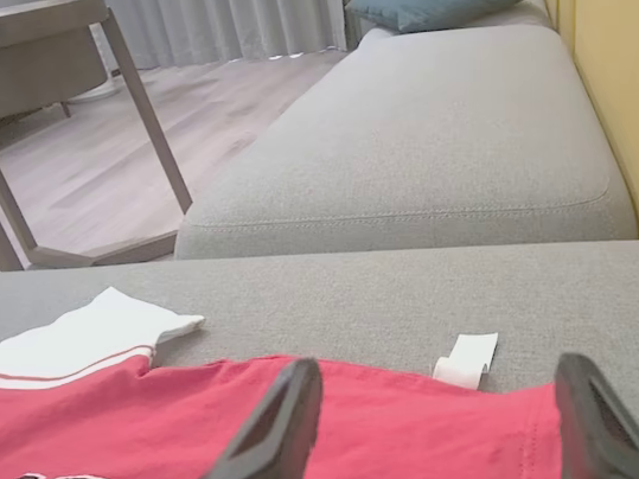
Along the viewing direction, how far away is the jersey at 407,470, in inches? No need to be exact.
Approx. 10 in.
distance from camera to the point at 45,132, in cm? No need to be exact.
Approx. 317 cm.
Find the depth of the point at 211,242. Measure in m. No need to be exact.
Approx. 0.75 m.
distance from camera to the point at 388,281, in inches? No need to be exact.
Approx. 18 in.
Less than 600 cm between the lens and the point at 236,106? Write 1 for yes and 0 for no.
1
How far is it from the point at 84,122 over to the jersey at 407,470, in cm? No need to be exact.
Approx. 322 cm.
